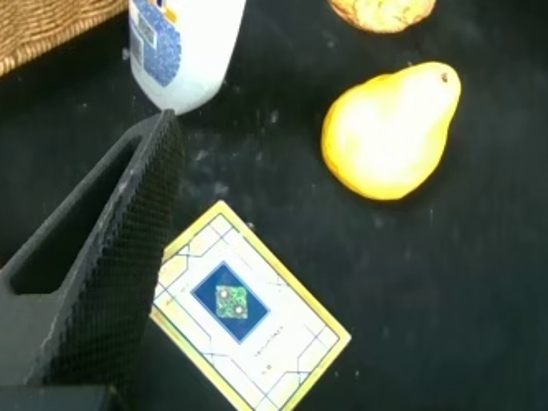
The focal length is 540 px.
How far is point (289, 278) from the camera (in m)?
0.27
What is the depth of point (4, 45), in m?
0.26
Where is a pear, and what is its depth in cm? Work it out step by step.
Location: (387, 122)
Endpoints: (366, 197), (403, 70)
Size in the image = sqrt((403 - 366)^2 + (197 - 70)^2) = 132 px
Actual size ≈ 7.3 cm
Distance = focal length * actual size / size in the image = 540 * 7.3 / 132 = 29.9 cm
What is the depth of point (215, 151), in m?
0.30
